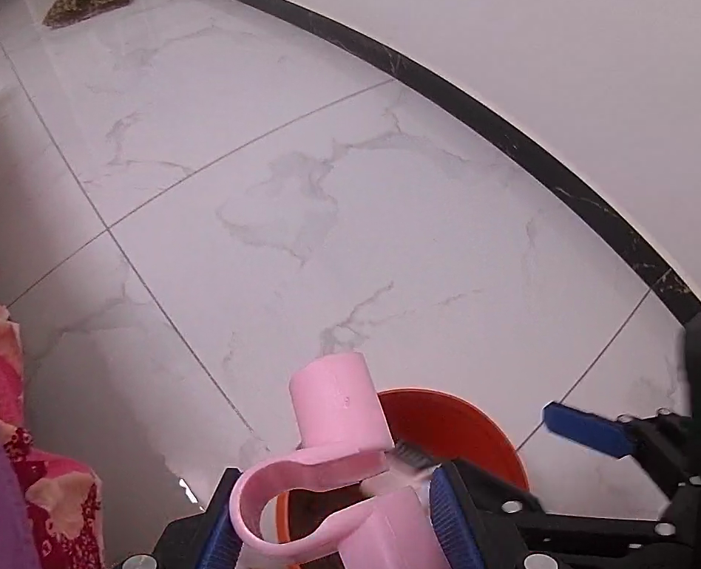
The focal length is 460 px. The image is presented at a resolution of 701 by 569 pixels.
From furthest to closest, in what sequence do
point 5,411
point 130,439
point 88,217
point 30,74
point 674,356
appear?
point 30,74, point 88,217, point 674,356, point 130,439, point 5,411

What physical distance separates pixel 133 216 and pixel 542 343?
794 mm

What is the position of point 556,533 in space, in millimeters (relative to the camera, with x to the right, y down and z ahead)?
(71, 80, 125)

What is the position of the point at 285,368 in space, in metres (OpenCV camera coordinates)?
(-0.098, 0.126, 0.675)

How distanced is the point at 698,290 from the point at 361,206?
27.76 inches

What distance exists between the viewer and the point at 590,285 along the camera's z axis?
31.51 inches

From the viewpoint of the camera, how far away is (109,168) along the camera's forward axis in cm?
89.8

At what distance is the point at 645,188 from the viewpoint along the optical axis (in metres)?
0.742

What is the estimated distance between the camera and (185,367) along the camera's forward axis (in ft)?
2.183

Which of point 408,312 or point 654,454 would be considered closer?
point 654,454

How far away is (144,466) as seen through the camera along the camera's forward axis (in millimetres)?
579

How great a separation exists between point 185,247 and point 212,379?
0.863 feet

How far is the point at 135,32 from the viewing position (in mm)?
1283

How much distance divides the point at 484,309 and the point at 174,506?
0.584m

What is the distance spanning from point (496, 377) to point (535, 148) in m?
0.525

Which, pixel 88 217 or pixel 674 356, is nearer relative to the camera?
pixel 674 356

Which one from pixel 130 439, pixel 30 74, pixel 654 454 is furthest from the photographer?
pixel 30 74

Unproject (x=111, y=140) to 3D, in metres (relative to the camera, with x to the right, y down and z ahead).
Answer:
(-0.562, -0.374, 0.954)

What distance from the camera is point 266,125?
974 mm

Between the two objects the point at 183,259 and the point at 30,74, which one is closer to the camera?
the point at 183,259

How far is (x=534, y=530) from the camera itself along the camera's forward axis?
12.6cm

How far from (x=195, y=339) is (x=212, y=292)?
8.8 centimetres

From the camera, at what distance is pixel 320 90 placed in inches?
41.61
